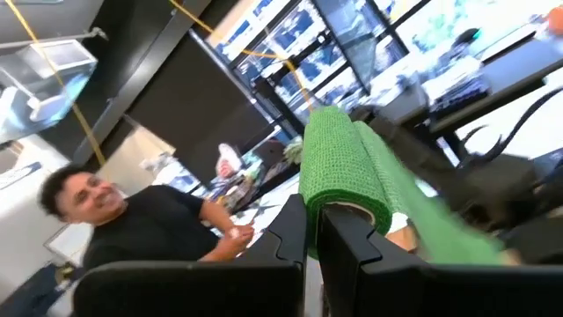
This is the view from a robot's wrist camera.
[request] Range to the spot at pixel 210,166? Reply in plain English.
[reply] The depth is 393 cm.
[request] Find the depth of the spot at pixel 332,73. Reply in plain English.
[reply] About 309 cm from the camera.
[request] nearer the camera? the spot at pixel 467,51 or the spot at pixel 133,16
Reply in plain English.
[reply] The closer one is the spot at pixel 467,51.
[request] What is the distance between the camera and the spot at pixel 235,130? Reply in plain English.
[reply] It's about 361 cm away.
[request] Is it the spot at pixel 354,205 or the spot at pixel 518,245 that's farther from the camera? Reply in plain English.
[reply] The spot at pixel 518,245 lies farther out.
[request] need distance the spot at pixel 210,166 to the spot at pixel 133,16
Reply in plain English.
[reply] They're about 200 cm apart.
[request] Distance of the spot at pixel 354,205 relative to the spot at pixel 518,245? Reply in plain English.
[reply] About 33 cm.
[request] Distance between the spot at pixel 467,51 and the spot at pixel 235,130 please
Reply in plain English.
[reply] Roughly 287 cm in a straight line.
